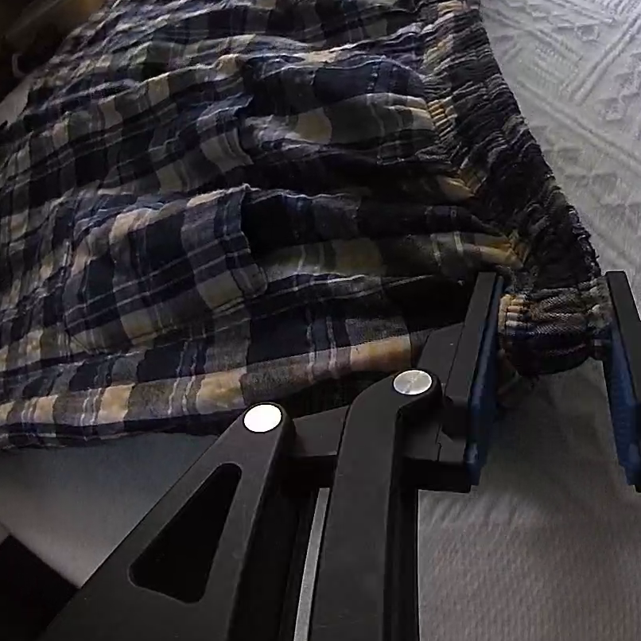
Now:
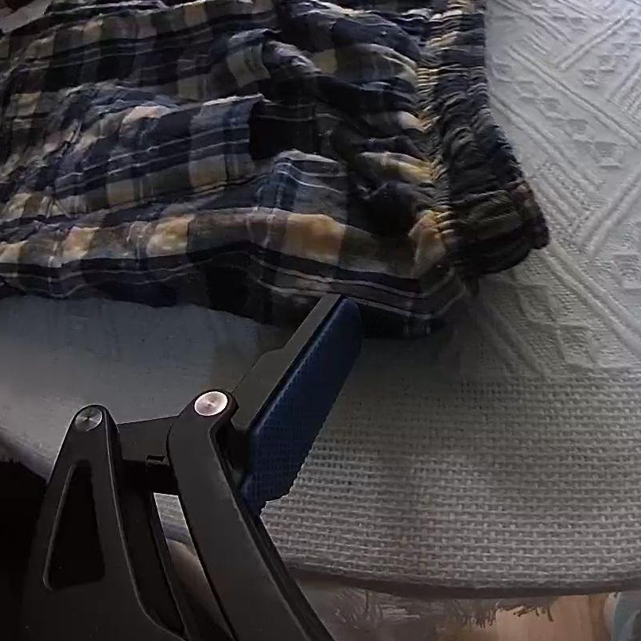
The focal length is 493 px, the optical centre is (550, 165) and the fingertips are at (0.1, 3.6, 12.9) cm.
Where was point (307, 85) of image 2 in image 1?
[306, 167]
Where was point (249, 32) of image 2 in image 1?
[217, 109]
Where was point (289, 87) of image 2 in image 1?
[281, 172]
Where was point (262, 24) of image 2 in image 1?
[228, 91]
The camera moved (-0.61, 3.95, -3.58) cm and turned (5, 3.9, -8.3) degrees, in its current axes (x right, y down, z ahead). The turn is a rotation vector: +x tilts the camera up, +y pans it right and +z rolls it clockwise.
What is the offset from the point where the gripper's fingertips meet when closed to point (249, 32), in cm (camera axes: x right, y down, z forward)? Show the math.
Match in image 1: (217, 109)
Lens distortion: too large to triangulate
Estimated depth ≈ 19.0 cm
Right of the camera ≈ -13.9 cm
Down from the camera ≈ -6.1 cm
Offset = (right, down, depth) − fingertips = (-13.9, -6.1, 19.0) − (0.1, 3.6, 12.9) = (-14.0, -9.7, 6.1) cm
Would the fingertips close on that exact spot? no
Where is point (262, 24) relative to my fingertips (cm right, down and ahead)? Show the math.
Match in image 1: (228, 91)
Lens distortion: too large to triangulate
Estimated depth ≈ 19.8 cm
Right of the camera ≈ -13.7 cm
Down from the camera ≈ -6.7 cm
Offset = (right, down, depth) − fingertips = (-13.7, -6.7, 19.8) − (0.1, 3.6, 12.9) = (-13.8, -10.3, 6.9) cm
Would the fingertips close on that exact spot? no
